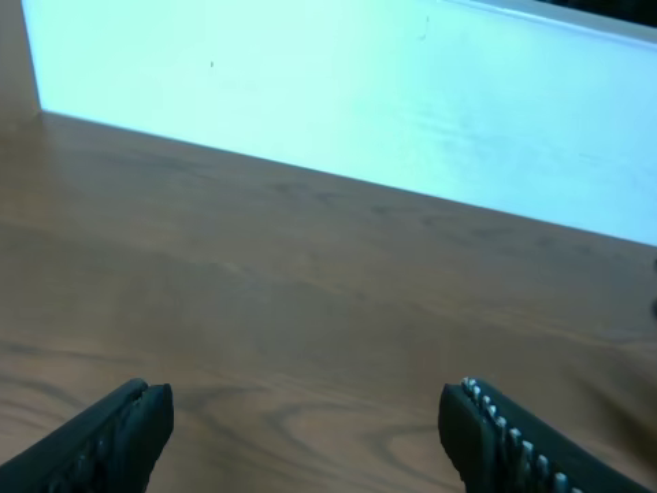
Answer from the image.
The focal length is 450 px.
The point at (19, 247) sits 58.5 cm from the camera.
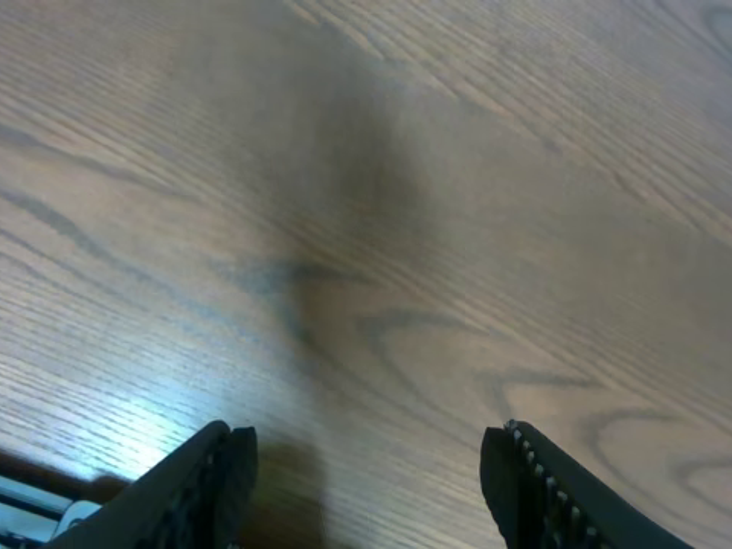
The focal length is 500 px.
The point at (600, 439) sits 41.4 cm from the camera.
